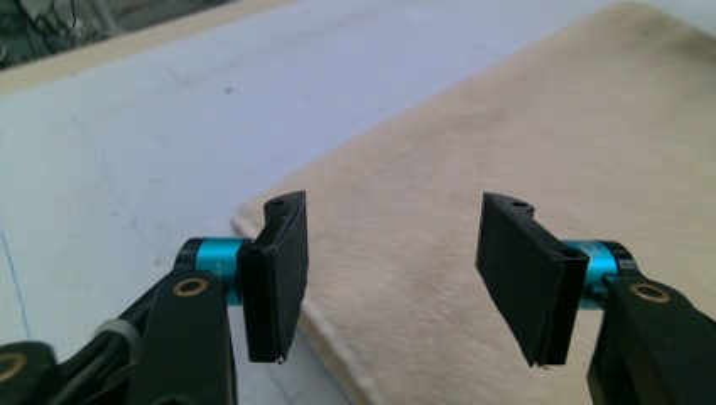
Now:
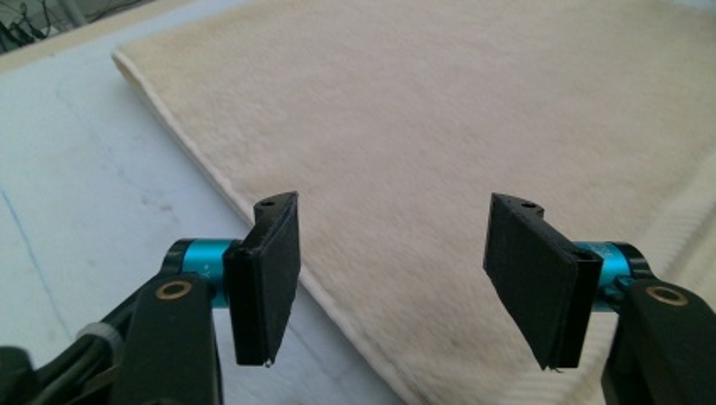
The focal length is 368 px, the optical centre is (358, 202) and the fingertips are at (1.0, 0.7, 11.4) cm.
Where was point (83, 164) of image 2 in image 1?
[93, 208]
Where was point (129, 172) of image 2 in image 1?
[142, 224]
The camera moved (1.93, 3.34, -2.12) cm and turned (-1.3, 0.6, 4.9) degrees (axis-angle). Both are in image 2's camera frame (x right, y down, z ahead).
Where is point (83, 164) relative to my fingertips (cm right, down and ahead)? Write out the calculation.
In image 1: (93, 208)
Lens distortion: small
Corrected for the turn = (93, 208) rotated by (1.3, -0.6, -4.9) degrees = (88, 223)
Shift in y = 223 - 164 = 59 px
Pixels from centre = 223 - 202 = 21 px
Depth = (focal length · move down - pixels from centre · move ahead) / shift = (368 · 3.34 - 21 · (-2.12)) / 59 = (1229.12 - (-44.52)) / 59 = 1273.64 / 59 = 21.6 cm
Right of the camera ≈ -16.3 cm
Down from the camera ≈ -2.3 cm
Offset = (right, down, depth) - fingertips = (-16.3, -2.3, 21.6) - (1.0, 0.7, 11.4) = (-17.3, -3.0, 10.2) cm
If I closed now, would that point be between the fingertips? no
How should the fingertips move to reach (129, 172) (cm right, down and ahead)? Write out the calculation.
In image 1: (142, 224)
Lens distortion: small
Corrected for the turn = (142, 224) rotated by (1.3, -0.6, -4.9) degrees = (139, 234)
Shift in y = 234 - 172 = 62 px
Pixels from centre = 234 - 202 = 32 px
Depth = (focal length · move down - pixels from centre · move ahead) / shift = (368 · 3.34 - 32 · (-2.12)) / 62 = (1229.12 - (-67.84)) / 62 = 1296.96 / 62 = 20.9 cm
Right of the camera = (x - centre x) · depth / focal length = (129 - 358) · 20.9 / 368 = -13.0 cm
Down from the camera = (y - centre y) · depth / focal length = (172 - 202) · 20.9 / 368 = -1.7 cm
Offset = (right, down, depth) - fingertips = (-13.0, -1.7, 20.9) - (1.0, 0.7, 11.4) = (-14.0, -2.4, 9.5) cm
If I closed now, would that point be between the fingertips? no
